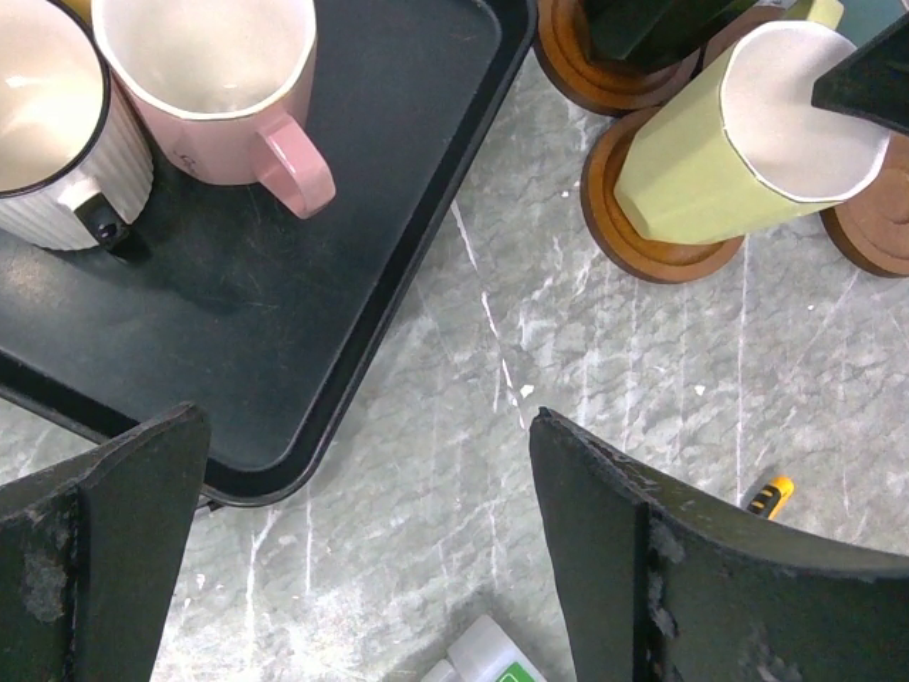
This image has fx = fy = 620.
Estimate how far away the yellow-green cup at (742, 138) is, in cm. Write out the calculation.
True size ≈ 7.7 cm
Endpoints: (714, 63), (774, 223)
Size in pixels = √((774 − 714)² + (223 − 63)²) = 171 px
Distance from the camera = focal length × true size ÷ size in pixels = 620 × 7.7 ÷ 171 = 27.9 cm
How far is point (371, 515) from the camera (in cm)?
33.6
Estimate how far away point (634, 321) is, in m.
0.372
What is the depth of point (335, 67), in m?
0.355
